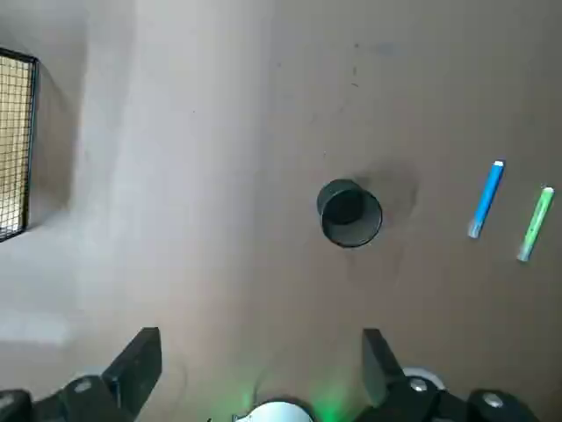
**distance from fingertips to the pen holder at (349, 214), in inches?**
16.4 inches

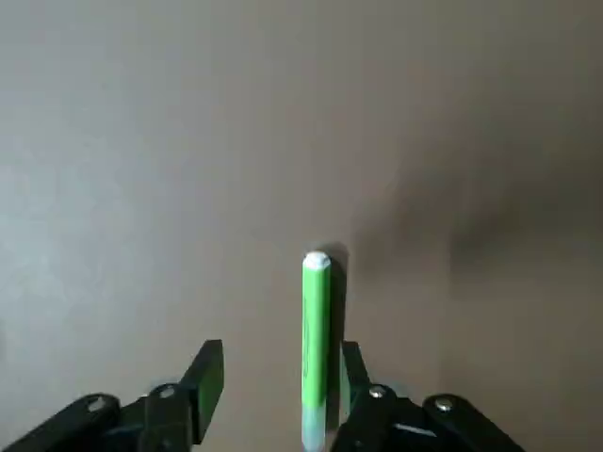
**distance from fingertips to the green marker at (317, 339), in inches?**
2.3 inches

